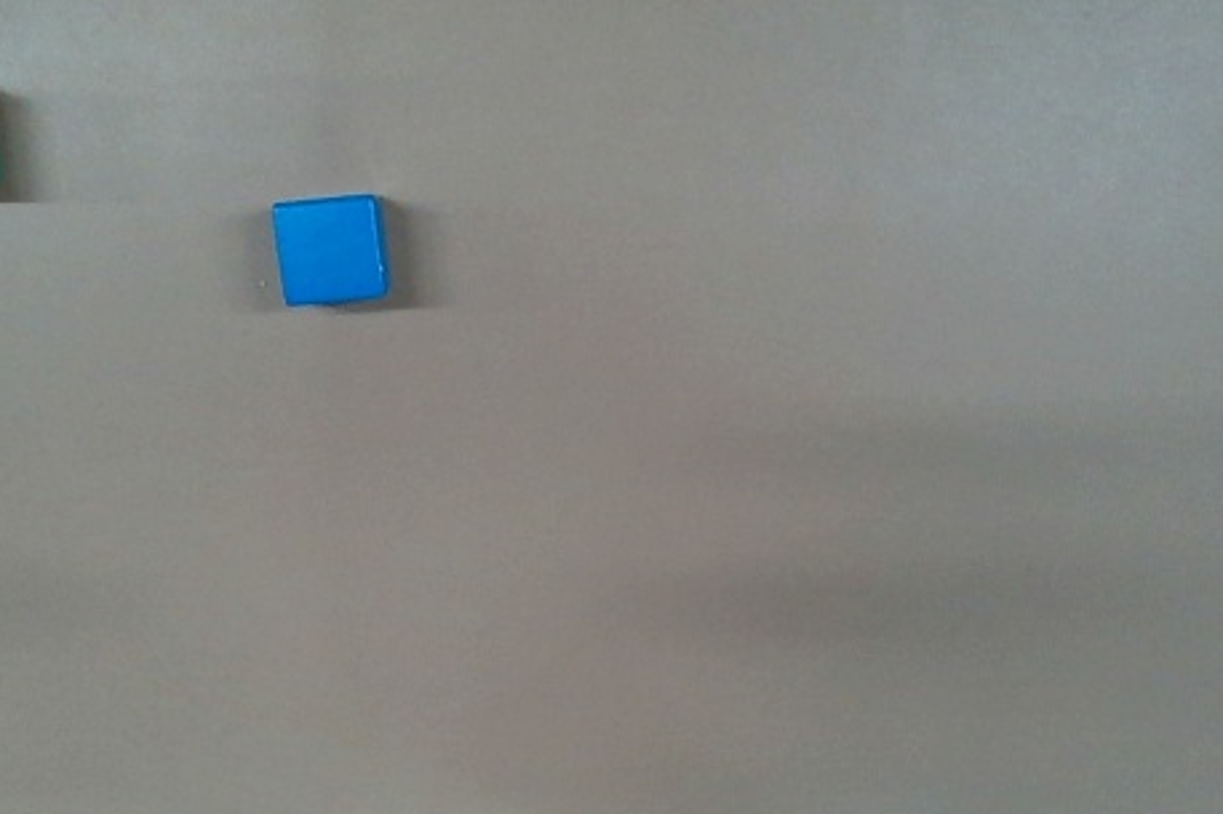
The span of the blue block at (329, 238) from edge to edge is 5.2 cm.
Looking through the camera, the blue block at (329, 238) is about 49.7 cm away.
